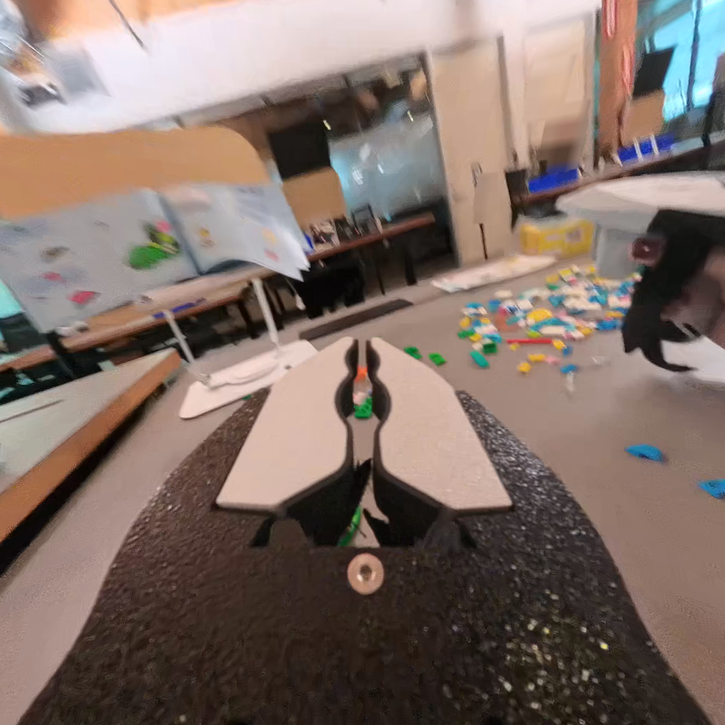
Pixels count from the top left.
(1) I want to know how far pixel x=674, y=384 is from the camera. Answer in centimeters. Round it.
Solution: 23 centimeters, roughly.
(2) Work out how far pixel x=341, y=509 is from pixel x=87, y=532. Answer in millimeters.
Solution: I'd say 326 millimeters.
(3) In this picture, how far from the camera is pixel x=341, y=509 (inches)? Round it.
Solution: 3 inches or so.
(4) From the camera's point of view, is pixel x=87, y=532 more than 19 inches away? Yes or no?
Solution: No
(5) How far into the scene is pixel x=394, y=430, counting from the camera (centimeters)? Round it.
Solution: Maybe 8 centimeters.
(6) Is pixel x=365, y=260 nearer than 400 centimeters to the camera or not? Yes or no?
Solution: Yes
